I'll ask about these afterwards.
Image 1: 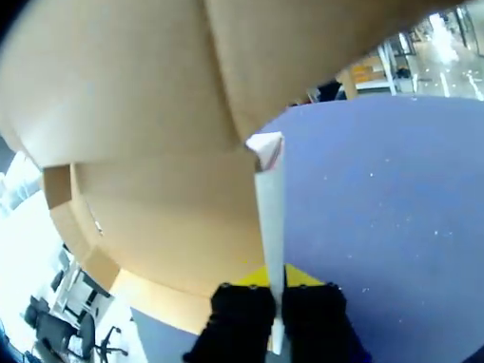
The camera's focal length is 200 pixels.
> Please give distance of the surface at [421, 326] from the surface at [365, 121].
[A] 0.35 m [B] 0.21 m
[A]
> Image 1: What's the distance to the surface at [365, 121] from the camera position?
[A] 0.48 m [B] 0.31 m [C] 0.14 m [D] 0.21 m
[B]
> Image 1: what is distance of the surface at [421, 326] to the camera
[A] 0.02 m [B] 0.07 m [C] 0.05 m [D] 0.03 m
[B]
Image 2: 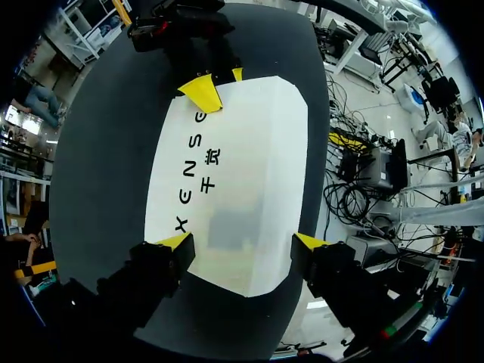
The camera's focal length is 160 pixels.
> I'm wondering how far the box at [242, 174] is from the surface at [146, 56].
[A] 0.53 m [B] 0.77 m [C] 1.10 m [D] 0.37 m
[D]
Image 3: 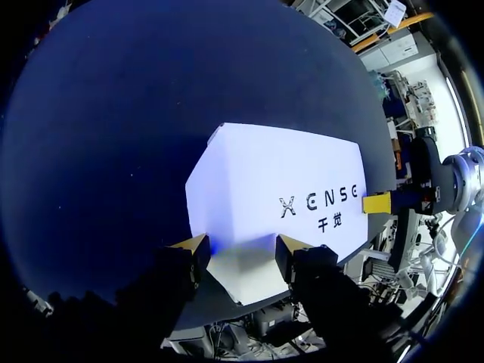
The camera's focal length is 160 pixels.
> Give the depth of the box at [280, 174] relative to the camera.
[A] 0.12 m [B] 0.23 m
[A]
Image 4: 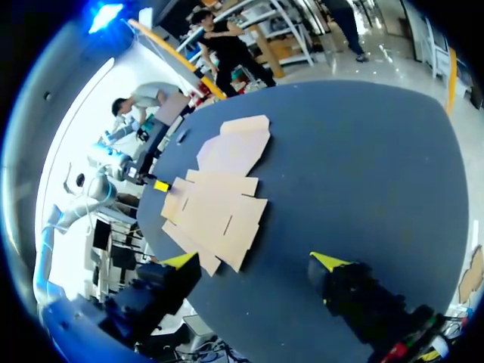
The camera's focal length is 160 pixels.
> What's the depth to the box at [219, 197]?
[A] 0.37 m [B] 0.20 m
[A]
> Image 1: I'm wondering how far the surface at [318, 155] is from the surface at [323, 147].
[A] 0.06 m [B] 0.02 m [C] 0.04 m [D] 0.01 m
[B]
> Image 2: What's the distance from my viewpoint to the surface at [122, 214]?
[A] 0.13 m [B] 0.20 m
[B]
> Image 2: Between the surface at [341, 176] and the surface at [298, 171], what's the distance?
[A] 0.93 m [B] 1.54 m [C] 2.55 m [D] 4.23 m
[A]
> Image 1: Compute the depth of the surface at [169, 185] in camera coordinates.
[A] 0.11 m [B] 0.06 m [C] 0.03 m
[A]
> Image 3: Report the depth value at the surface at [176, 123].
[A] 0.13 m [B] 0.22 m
[A]
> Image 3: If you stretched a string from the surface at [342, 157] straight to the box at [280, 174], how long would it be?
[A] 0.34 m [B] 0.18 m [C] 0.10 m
[C]
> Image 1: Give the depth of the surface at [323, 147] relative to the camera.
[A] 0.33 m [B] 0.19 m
[A]
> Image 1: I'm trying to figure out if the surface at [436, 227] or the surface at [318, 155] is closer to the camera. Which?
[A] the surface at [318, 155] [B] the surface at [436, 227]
[B]
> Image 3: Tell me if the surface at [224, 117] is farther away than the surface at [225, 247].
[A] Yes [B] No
[A]
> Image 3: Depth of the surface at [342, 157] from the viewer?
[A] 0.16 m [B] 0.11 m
[A]
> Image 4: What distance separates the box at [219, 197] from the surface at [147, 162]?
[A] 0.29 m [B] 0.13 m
[A]
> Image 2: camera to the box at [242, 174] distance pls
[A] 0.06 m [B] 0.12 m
[B]
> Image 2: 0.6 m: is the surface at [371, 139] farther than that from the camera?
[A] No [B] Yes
[B]
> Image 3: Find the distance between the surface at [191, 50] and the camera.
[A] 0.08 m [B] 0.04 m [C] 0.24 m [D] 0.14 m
[D]
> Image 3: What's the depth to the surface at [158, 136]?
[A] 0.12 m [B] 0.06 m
[A]
